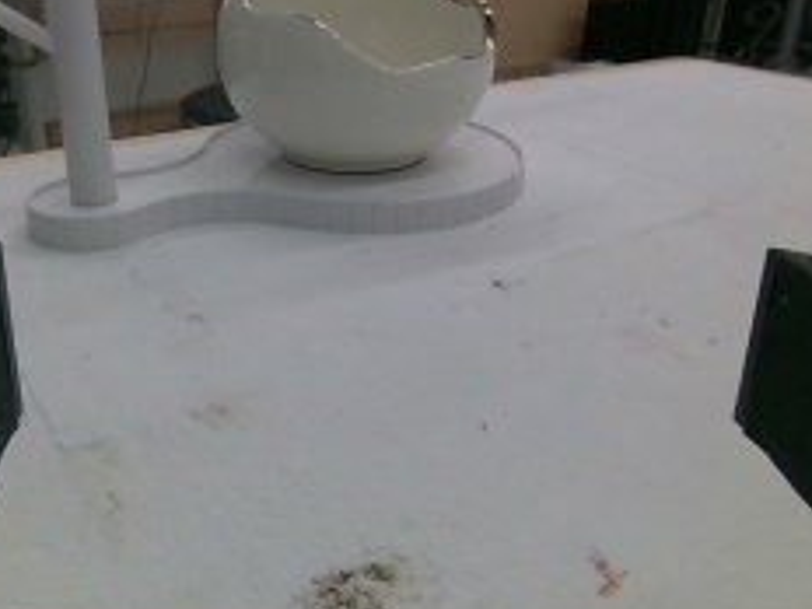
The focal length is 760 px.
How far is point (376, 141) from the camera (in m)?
0.345
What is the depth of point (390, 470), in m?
0.196
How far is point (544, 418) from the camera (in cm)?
21.7
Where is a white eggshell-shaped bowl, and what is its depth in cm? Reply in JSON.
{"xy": [323, 54], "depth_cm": 32.0}
